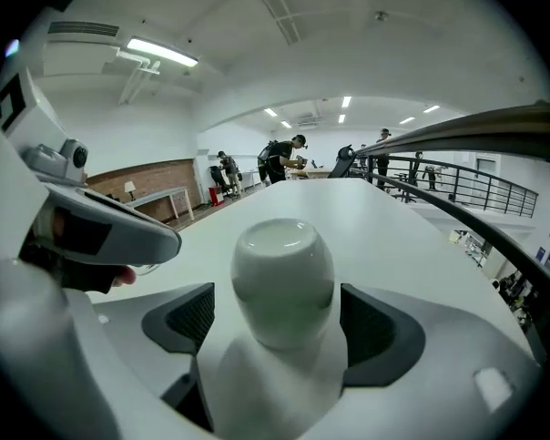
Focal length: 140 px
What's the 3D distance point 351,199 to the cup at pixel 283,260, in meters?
0.430 m
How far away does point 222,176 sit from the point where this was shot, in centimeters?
399.2 cm
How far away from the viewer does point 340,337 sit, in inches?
3.2 in
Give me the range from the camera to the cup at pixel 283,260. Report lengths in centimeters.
6.5 cm
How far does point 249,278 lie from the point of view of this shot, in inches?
2.8 in
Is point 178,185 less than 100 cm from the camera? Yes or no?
no
